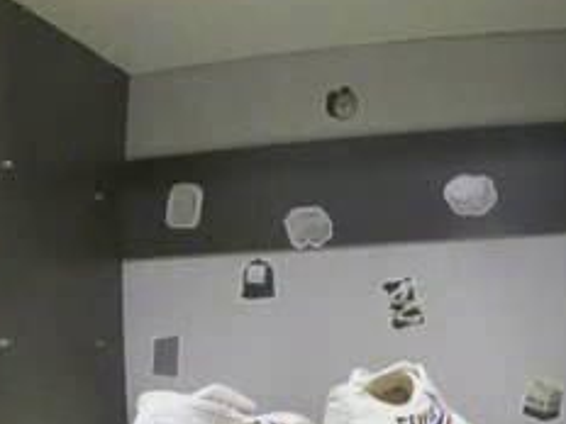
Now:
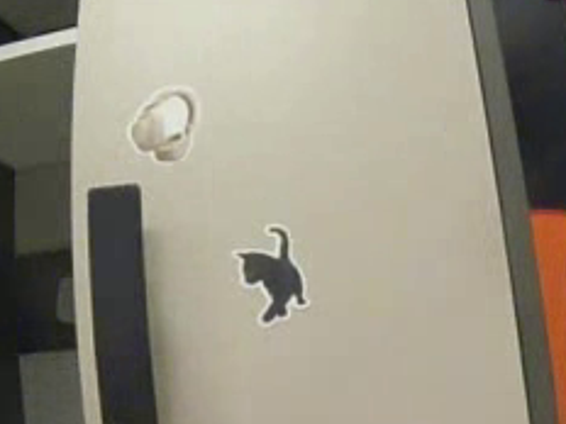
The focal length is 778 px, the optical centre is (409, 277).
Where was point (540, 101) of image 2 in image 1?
out of view
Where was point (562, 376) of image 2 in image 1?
out of view
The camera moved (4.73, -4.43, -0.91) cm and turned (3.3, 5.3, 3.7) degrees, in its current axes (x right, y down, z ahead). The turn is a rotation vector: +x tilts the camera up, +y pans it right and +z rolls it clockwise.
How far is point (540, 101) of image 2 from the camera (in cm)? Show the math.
Same point in image 1: out of view, so can't triangulate
Depth by eye: about 96.4 cm
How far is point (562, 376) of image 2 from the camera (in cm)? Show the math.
Same point in image 1: out of view, so can't triangulate
Depth by eye: about 91.3 cm
